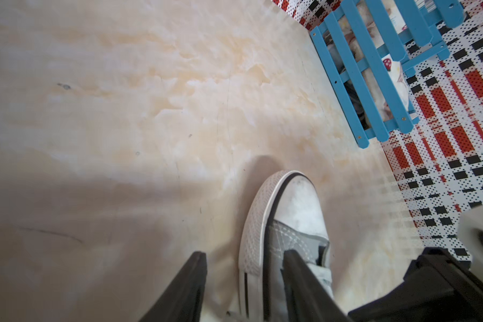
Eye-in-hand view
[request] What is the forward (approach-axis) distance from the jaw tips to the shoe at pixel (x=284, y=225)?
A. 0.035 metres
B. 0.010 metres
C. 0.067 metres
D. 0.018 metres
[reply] A
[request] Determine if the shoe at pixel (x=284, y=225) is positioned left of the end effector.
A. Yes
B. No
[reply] B
